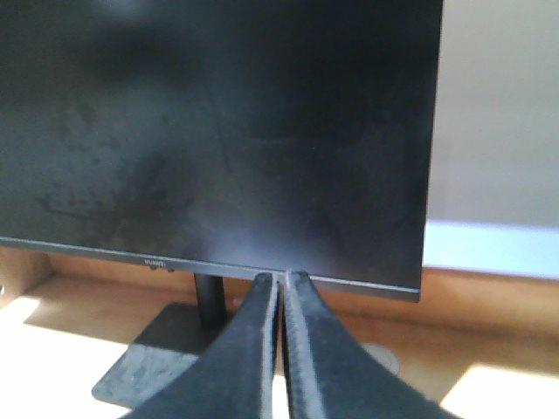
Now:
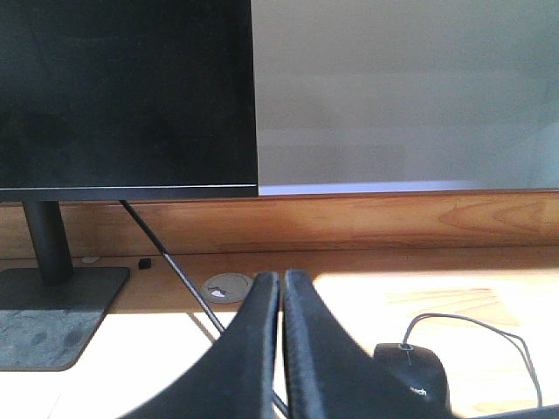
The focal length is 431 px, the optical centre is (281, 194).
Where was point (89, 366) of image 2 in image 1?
out of view
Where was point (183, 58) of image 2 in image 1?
[356, 163]
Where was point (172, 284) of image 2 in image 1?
hidden
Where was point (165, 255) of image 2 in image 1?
hidden
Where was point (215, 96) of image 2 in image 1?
[384, 200]
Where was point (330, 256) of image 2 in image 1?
[485, 340]
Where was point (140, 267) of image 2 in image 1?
hidden
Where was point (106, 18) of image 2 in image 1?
[285, 123]
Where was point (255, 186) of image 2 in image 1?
[417, 292]
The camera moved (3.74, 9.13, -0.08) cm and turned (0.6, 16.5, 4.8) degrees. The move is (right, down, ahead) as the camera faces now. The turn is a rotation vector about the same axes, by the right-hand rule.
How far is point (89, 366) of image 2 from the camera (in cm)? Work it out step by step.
Match in image 1: out of view, so can't triangulate
Estimated depth ≈ 41.5 cm
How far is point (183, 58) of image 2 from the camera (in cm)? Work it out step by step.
Match in image 1: (356, 163)
Lens distortion: small
With the camera's turn undone = (356, 163) rotated by (-0.6, -16.5, -4.8) degrees = (228, 167)
Parallax in y = 167 - 58 = 109 px
Pixels from centre = 167 - 194 = -27 px
Depth = (focal length × move down - pixels from centre × move ahead) / parallax = (431 × 9.13 - (-27) × (-0.08)) / 109 = (3935.03 - 2.16) / 109 = 3932.87 / 109 = 36.1 cm
